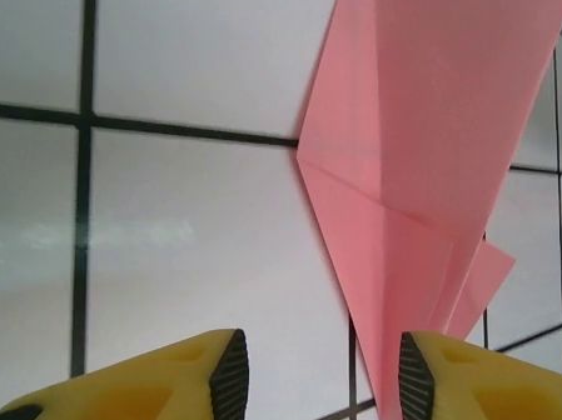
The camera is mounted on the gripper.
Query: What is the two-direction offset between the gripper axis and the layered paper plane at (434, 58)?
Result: right: 0.045m and up: 0.025m
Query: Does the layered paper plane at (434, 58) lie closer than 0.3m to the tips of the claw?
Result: yes
